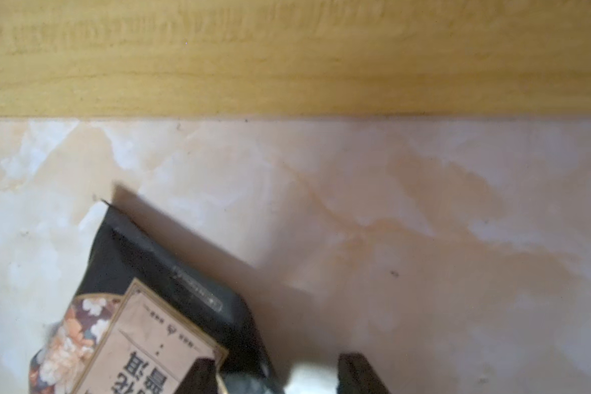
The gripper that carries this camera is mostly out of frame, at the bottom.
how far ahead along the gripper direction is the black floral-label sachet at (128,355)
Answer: 1.0 centimeters.
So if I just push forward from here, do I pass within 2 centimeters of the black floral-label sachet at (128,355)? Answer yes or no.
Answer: no
